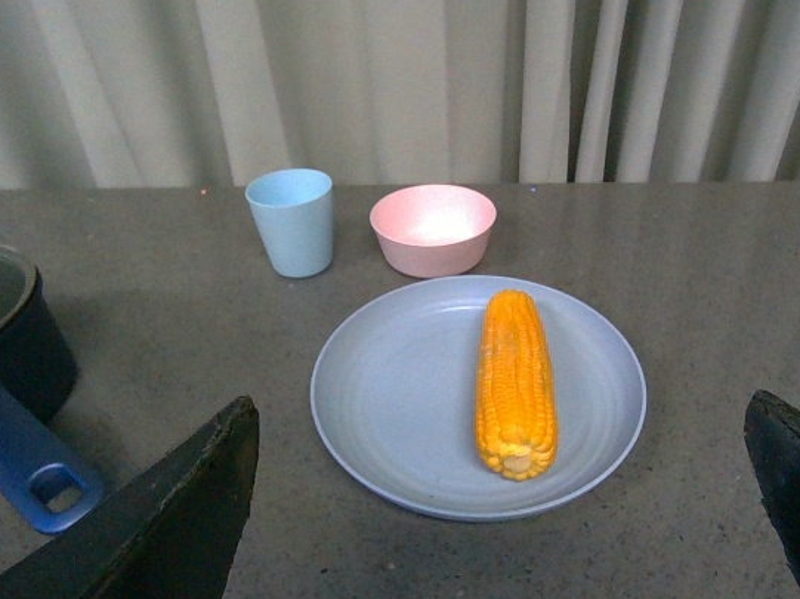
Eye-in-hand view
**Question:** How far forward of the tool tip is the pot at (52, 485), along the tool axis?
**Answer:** Close to 4.1 inches.

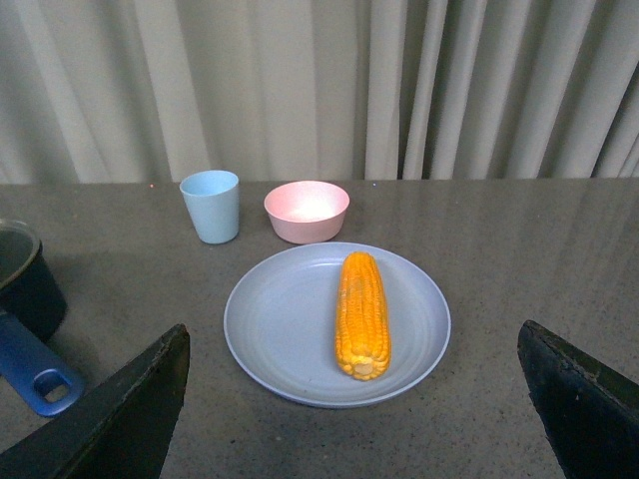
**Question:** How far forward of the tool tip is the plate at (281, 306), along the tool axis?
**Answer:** Close to 10.4 inches.

